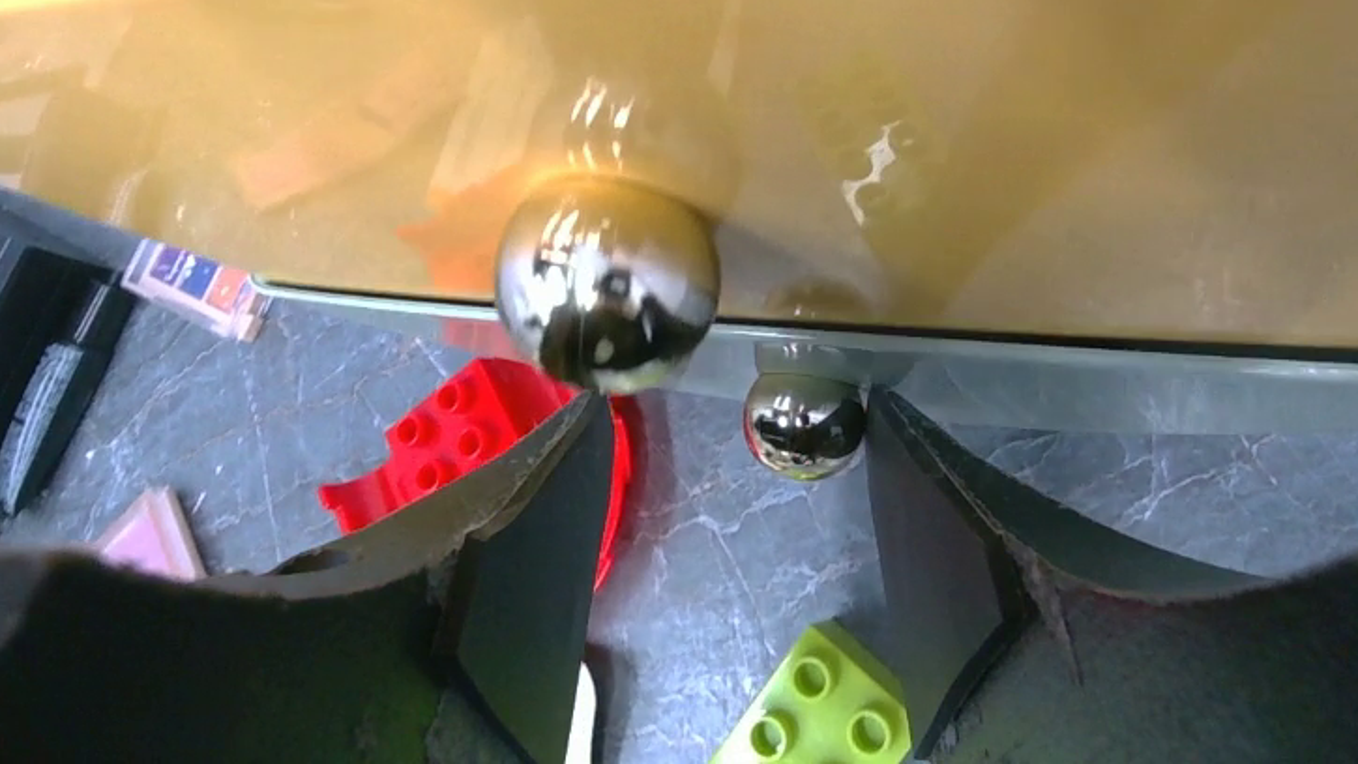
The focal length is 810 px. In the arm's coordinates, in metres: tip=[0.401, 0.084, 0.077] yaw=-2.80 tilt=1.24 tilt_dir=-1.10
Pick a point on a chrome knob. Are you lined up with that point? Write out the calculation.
Chrome knob: at (607, 272)
Spot straight below the gripper: (736, 408)
Gap right in the image ~ 0.016 m, ignoring height (the point only appears left of the landing spot because of the viewpoint)
Gap up in the image ~ -0.003 m
Image right, in the arm's axes = (cos(yaw), sin(yaw)) = (cos(-2.80), sin(-2.80)) = (-0.942, -0.335)
Image up, in the arm's axes = (-sin(yaw), cos(yaw)) = (0.335, -0.942)
Move = gap right * image right + gap up * image up = 0.016 * (-0.942, -0.335) + (-0.003) * (0.335, -0.942) = (-0.016, -0.003) m
Target = tip + move = (0.401, 0.084) + (-0.016, -0.003) = (0.385, 0.081) m
Length of the move = sqrt((-0.016)**2 + (-0.003)**2) = 0.016 m
Lined up (within 0.02 m)? 0.016 < 0.02, so yes
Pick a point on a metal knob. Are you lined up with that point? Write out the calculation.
Metal knob: at (800, 409)
Spot straight below the gripper: (736, 408)
Gap right in the image ~ 0.016 m
Gap up in the image ~ -0.003 m
Image right, in the arm's axes = (cos(yaw), sin(yaw)) = (cos(-2.80), sin(-2.80)) = (-0.942, -0.335)
Image up, in the arm's axes = (-sin(yaw), cos(yaw)) = (0.335, -0.942)
Move = gap right * image right + gap up * image up = 0.016 * (-0.942, -0.335) + (-0.003) * (0.335, -0.942) = (-0.016, -0.003) m
Target = tip + move = (0.401, 0.084) + (-0.016, -0.003) = (0.385, 0.081) m
Length of the move = sqrt((-0.016)**2 + (-0.003)**2) = 0.016 m
Lined up (within 0.02 m)? 0.016 < 0.02, so yes
